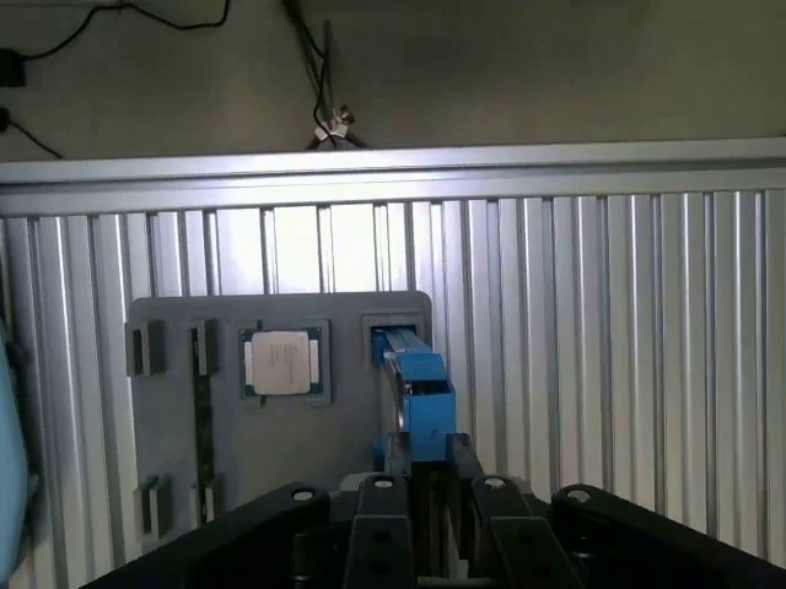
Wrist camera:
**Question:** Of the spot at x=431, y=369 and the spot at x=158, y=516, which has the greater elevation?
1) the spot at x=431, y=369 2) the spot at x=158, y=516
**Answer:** 1

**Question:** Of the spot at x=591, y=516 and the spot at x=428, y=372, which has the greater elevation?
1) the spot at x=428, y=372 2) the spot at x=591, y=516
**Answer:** 2

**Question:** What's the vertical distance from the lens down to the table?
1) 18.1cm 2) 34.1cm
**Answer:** 2

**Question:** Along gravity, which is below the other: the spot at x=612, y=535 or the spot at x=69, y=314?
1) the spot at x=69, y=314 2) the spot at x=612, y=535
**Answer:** 1

